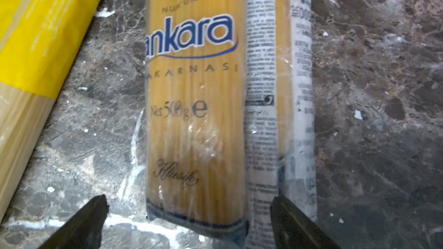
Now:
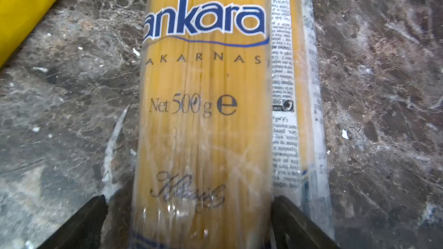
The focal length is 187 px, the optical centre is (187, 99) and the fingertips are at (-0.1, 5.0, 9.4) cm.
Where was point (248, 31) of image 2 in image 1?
[218, 40]
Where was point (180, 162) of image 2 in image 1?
[170, 153]
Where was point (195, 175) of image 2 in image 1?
[179, 162]
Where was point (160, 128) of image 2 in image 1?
[157, 128]
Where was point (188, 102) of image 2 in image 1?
[174, 108]
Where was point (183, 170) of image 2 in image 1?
[172, 159]
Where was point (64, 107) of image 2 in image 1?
[101, 114]
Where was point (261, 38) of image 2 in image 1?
[229, 45]
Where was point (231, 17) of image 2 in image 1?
[203, 31]
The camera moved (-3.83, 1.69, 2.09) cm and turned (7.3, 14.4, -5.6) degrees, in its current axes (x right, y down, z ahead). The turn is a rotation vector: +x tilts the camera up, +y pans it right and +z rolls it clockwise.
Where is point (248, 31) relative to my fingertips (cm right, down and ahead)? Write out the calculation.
Match in image 1: (218, 40)
Lens distortion: small
With the camera's turn undone = (218, 40) rotated by (-7.3, -14.4, 5.6) degrees = (175, 67)
Shift in x = 175 - 248 = -73 px
Pixels from centre = 175 - 187 = -12 px
Depth = (focal length * move right - pixels from centre * move ahead) / shift = (187 * (-3.83) - (-12) * 2.09) / (-73) = (-716.21 - (-25.08)) / (-73) = -691.13 / (-73) = 9.5 cm
Right of the camera = (x - centre x) * depth / focal length = (248 - 187) * 9.5 / 187 = 3.1 cm
Down from the camera = (y - centre y) * depth / focal length = (31 - 99) * 9.5 / 187 = -3.5 cm
Offset = (right, down, depth) - fingertips = (3.1, -3.5, 9.5) - (-0.1, 5.0, 9.4) = (3.2, -8.5, 0.1) cm
Would the fingertips close on that exact spot? no
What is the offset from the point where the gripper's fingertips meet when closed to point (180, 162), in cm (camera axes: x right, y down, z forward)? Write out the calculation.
Match in image 1: (170, 153)
Lens distortion: small
With the camera's turn undone = (170, 153) rotated by (-7.3, -14.4, 5.6) degrees = (111, 180)
Shift in x = 111 - 180 = -69 px
Pixels from centre = 111 - 187 = -76 px
Depth = (focal length * move right - pixels from centre * move ahead) / shift = (187 * (-3.83) - (-76) * 2.09) / (-69) = (-716.21 - (-158.84)) / (-69) = -557.37 / (-69) = 8.1 cm
Right of the camera: about -0.3 cm
Down from the camera: about 2.5 cm
Offset = (right, down, depth) - fingertips = (-0.3, 2.5, 8.1) - (-0.1, 5.0, 9.4) = (-0.2, -2.5, -1.3) cm
Would the fingertips close on that exact spot? no
